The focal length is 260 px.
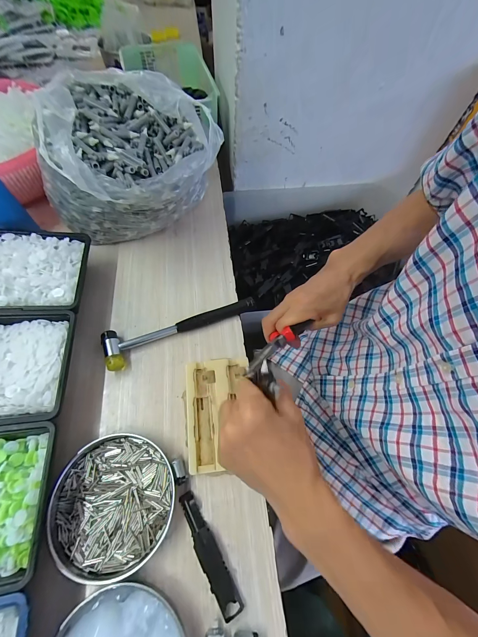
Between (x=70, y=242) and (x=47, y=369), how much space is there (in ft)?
0.69

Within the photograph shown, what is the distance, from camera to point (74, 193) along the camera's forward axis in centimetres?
38.7

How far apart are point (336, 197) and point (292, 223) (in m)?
0.13

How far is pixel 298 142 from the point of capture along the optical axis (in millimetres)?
598

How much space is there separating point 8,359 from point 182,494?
276 mm

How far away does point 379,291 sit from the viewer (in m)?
0.44

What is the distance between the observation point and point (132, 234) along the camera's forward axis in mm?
474

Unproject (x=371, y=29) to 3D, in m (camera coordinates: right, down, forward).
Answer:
(0.219, -0.477, 0.436)

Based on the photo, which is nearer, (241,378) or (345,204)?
(241,378)

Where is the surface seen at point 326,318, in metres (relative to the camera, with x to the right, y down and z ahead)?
(0.112, 0.000, 0.338)

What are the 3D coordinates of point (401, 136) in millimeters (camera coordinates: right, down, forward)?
(378, -422, 614)

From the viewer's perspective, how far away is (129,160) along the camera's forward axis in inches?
15.07

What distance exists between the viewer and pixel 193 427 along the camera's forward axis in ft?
1.11

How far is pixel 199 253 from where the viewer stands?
1.669 ft

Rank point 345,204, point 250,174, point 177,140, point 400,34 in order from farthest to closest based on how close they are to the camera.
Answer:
point 345,204, point 250,174, point 400,34, point 177,140

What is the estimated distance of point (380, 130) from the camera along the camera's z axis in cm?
60.2

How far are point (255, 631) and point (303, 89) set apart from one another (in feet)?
2.62

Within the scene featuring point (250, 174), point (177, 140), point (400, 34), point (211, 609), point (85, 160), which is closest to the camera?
point (211, 609)

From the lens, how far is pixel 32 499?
0.28m

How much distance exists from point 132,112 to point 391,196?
670mm

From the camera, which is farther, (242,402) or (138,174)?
(138,174)

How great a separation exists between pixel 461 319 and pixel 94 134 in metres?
0.51

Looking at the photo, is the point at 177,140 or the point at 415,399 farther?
the point at 177,140
